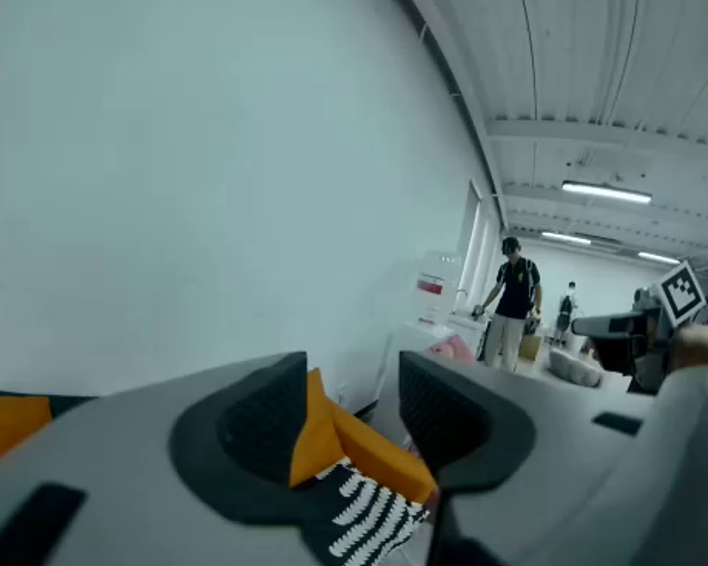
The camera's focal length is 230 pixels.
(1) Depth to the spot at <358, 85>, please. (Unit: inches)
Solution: 30 inches
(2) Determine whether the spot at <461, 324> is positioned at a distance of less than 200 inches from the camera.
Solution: yes
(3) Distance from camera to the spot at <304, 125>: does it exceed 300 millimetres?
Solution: yes
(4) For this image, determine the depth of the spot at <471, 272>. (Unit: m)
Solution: 3.73 metres
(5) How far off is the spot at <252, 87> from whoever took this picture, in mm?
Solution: 492 millimetres
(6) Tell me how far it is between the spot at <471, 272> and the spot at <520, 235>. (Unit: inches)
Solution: 102 inches
